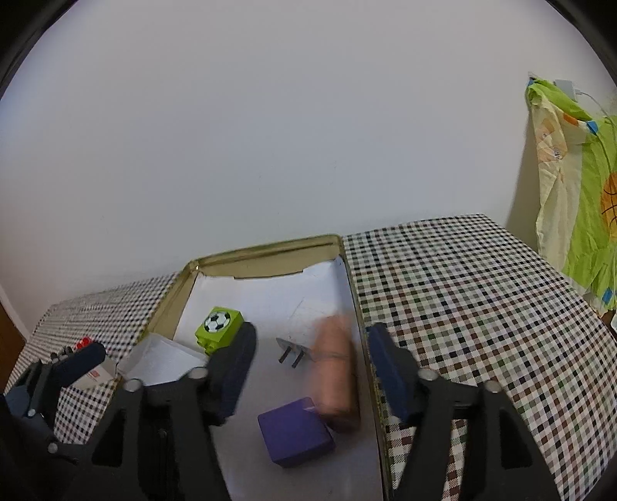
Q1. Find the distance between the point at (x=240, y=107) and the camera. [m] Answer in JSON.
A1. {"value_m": 0.290}

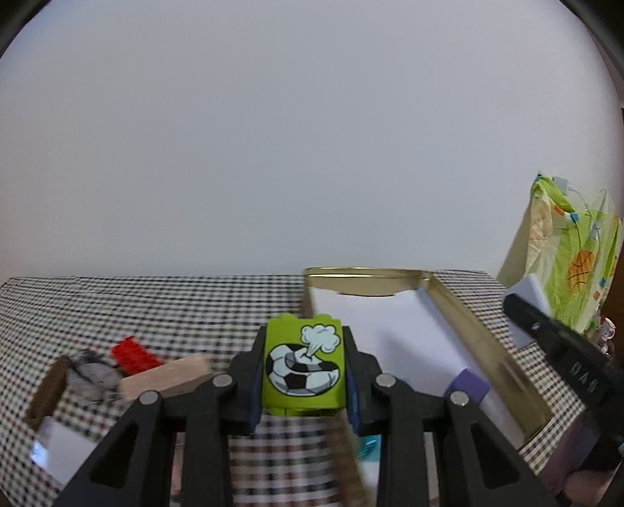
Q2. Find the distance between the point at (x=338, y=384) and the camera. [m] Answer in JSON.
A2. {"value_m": 0.089}

